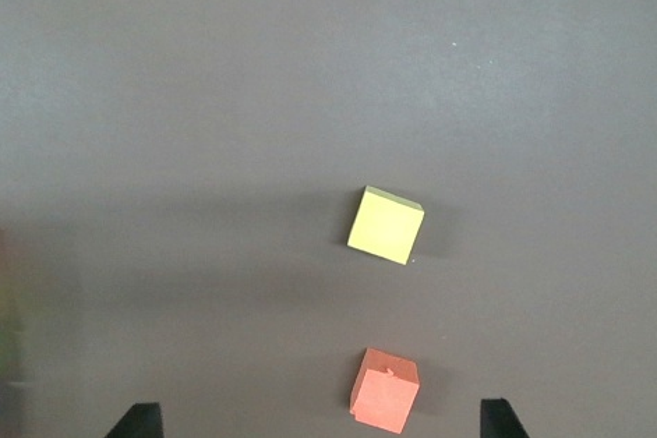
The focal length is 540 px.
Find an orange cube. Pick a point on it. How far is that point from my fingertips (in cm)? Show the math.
Where the fingertips would meet: pixel (323, 408), depth ~ 16.4 cm
Orange cube: pixel (388, 384), depth ~ 57.0 cm
Forward = object depth - fingertip depth = 57.0 - 16.4 = 40.6 cm
Right of the fingertips ~ 4.2 cm
Down from the fingertips ~ 12.3 cm
Straight-line distance = sqrt(forward**2 + right**2 + down**2) = sqrt(40.6**2 + 4.2**2 + 12.3**2) = 42.6 cm
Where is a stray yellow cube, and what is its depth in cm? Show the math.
Location: (388, 219)
Edges: (357, 215), (416, 235)
Span in pixels = sqrt((416 - 357)**2 + (235 - 215)**2) = 62 px
Real span ~ 6.2 cm
Depth = focal length * real span / span in pixels = 540 * 6.2 / 62 = 54.0 cm
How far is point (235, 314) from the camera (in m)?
0.625
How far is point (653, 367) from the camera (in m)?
0.622
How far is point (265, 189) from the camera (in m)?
0.600
